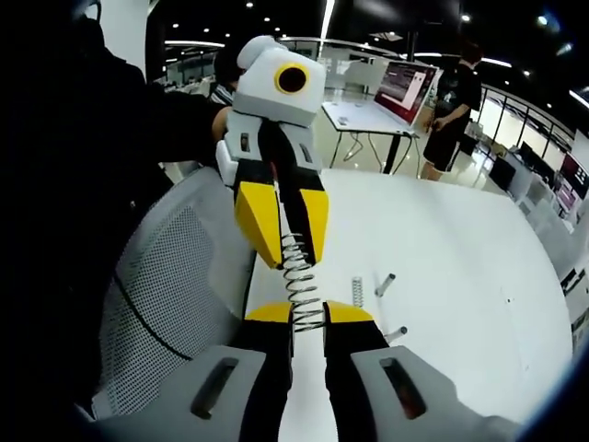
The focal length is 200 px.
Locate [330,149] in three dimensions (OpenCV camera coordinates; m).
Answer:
(0.368, -0.901, 2.396)

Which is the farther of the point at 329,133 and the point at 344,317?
the point at 329,133

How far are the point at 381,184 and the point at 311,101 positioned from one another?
18.08 inches

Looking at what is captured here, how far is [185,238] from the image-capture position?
0.739 feet

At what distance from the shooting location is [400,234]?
1.314 ft

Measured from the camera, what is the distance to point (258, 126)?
14.5 centimetres

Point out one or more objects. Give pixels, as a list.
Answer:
- small silvery wire coil spring [299, 271]

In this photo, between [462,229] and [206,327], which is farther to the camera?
[462,229]

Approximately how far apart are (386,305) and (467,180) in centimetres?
321.1

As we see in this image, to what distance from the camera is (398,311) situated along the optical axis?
10.61 inches

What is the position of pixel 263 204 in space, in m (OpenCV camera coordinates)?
(-0.021, -0.008, 0.107)

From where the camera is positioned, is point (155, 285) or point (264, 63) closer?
point (264, 63)

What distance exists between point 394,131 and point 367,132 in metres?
0.090

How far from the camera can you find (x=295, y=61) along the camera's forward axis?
11.8cm

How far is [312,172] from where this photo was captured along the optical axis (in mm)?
144

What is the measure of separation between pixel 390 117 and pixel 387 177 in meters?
0.237

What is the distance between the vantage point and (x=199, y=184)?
257mm

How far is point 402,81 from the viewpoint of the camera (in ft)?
1.689
